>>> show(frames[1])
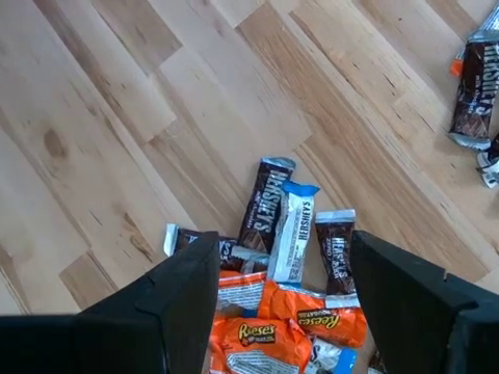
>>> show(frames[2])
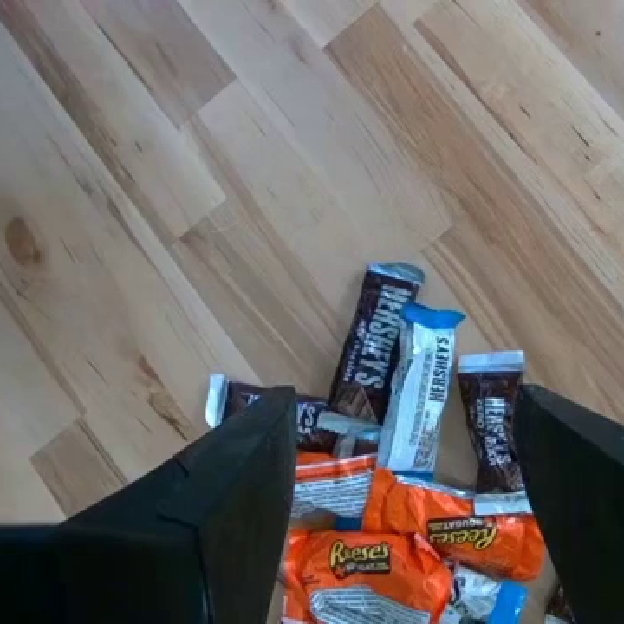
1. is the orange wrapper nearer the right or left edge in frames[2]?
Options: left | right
right
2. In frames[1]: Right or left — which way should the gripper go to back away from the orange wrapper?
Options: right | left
left
